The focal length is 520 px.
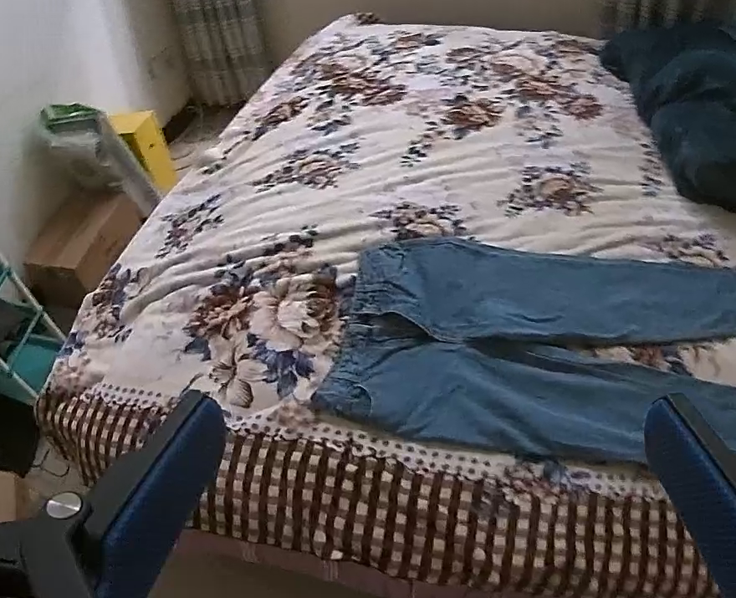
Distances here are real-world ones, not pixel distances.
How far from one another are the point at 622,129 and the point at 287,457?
44.27 inches

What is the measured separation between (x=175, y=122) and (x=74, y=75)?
0.692 m

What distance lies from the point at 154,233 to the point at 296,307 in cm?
47.9

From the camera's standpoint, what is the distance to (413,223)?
1040 mm

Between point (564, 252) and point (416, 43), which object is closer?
point (564, 252)

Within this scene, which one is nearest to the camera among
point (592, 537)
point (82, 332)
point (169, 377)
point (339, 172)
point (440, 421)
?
point (592, 537)

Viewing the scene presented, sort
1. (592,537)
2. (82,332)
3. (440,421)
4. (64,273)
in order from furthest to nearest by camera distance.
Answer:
(64,273) > (82,332) > (440,421) > (592,537)

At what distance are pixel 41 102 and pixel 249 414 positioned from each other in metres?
1.480

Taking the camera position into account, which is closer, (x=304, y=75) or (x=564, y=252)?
(x=564, y=252)

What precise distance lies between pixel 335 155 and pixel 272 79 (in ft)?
1.906

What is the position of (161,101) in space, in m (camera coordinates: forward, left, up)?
(2.145, 0.991, 0.887)

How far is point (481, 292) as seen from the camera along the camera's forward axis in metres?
0.898

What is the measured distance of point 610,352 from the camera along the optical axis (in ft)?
2.593

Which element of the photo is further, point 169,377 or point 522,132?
point 522,132

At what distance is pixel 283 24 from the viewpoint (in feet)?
6.812

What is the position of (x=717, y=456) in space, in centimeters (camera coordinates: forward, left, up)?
(9.0, -7.4, -3.7)

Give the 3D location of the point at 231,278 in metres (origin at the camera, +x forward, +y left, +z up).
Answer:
(1.000, 0.273, 0.036)

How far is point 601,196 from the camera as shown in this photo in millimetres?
1033

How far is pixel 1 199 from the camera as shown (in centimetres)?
140.5

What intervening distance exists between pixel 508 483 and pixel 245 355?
0.481 m

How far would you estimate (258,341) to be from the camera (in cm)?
89.4

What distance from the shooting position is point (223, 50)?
2.128m

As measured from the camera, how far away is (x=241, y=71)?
2192mm
